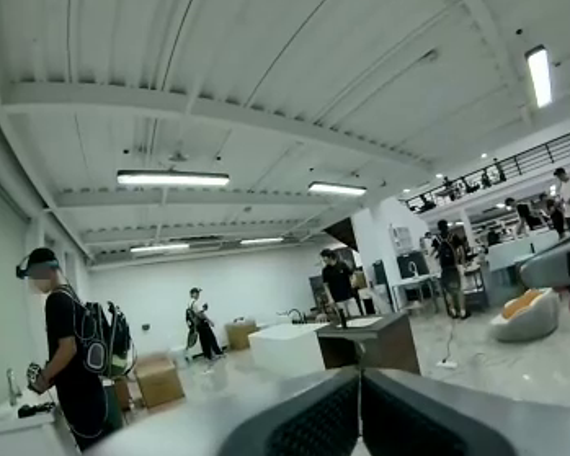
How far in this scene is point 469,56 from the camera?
1744mm

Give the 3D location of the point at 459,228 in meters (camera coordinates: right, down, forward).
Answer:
(4.356, -0.060, 5.191)

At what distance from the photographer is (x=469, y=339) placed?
2433mm

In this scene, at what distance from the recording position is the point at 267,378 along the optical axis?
3.469 m

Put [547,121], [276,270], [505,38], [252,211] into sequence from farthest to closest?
[276,270] → [252,211] → [547,121] → [505,38]

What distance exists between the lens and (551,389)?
0.885 metres

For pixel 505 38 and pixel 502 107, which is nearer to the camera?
pixel 505 38

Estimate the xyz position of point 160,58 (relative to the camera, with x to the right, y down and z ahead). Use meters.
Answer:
(-0.992, -1.250, 1.691)

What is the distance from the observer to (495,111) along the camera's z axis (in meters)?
2.639

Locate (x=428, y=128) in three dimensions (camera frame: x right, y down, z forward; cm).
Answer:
(203.2, -154.3, 311.3)

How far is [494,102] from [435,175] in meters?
1.921

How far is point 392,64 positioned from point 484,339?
337.7 centimetres

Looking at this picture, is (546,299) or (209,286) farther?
(209,286)

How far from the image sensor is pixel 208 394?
3.334 m

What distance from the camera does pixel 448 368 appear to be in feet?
6.469

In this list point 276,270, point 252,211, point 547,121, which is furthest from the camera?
point 276,270

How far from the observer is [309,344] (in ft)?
10.757

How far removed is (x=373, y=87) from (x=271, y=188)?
2643mm

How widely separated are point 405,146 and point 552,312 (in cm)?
321.8

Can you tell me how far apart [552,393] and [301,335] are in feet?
9.646

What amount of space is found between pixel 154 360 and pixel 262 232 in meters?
3.460

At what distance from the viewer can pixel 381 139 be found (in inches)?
132.34
